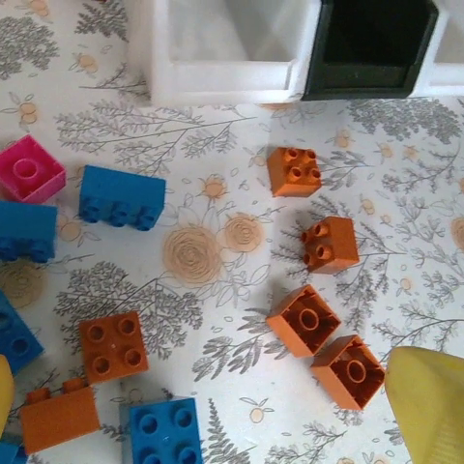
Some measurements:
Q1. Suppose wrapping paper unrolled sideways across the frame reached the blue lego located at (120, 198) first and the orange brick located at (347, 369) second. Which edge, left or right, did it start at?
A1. left

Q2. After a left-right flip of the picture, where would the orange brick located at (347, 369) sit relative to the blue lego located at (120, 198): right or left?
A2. left

